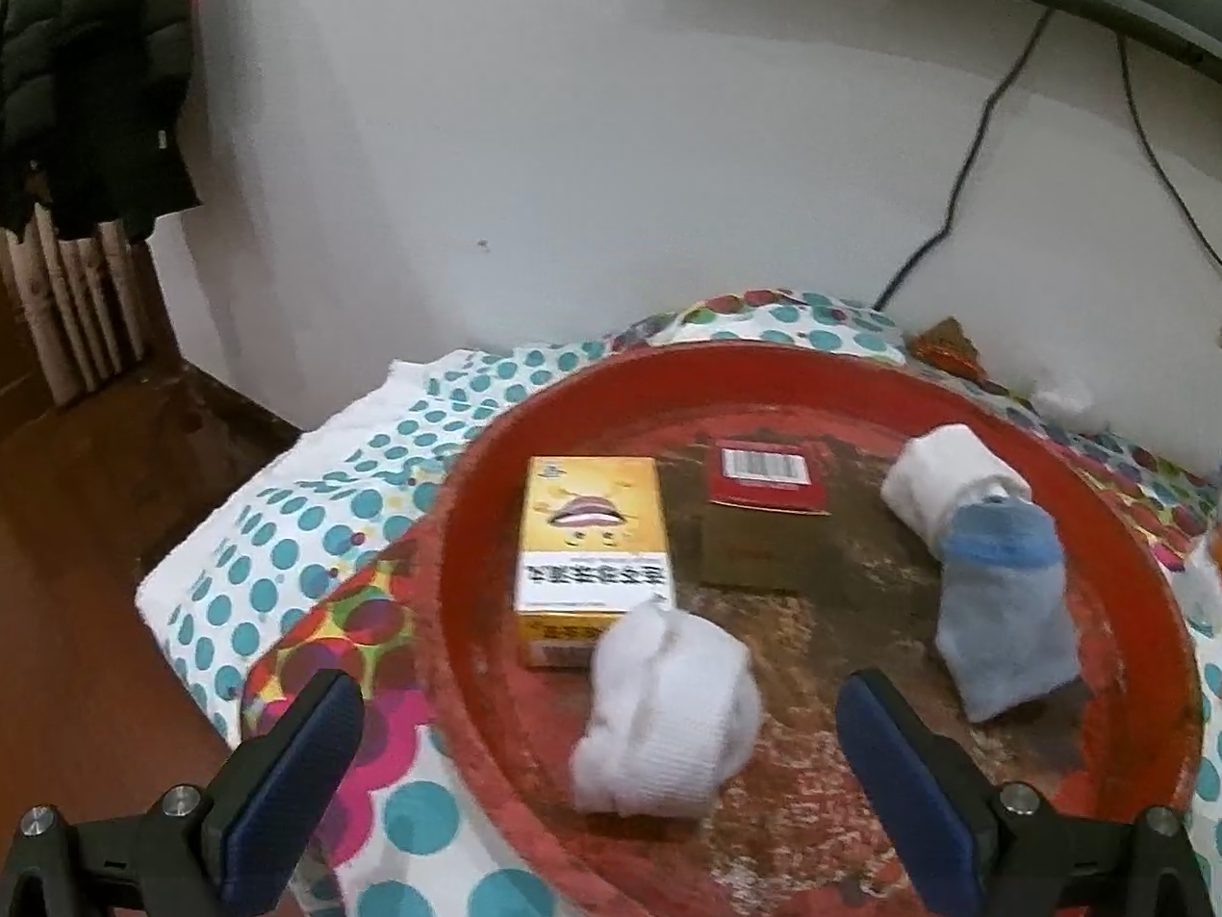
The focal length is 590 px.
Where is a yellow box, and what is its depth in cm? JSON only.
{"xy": [594, 553], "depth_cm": 20.2}
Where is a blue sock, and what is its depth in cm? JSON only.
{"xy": [1005, 641], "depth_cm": 16.4}
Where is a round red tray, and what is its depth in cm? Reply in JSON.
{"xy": [781, 897], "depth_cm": 13.6}
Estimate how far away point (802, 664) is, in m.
0.202
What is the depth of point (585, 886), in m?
0.109
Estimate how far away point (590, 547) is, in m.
0.204
